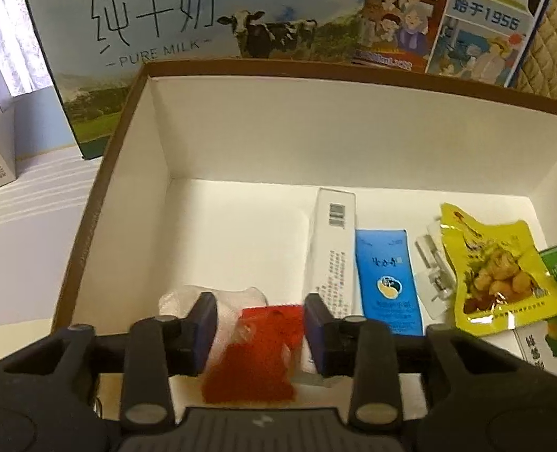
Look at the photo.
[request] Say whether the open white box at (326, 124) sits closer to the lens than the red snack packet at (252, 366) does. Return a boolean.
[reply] False
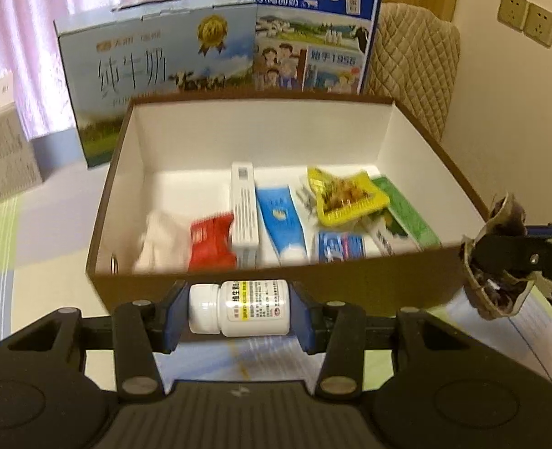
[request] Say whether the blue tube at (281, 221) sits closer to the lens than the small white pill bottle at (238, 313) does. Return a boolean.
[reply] False
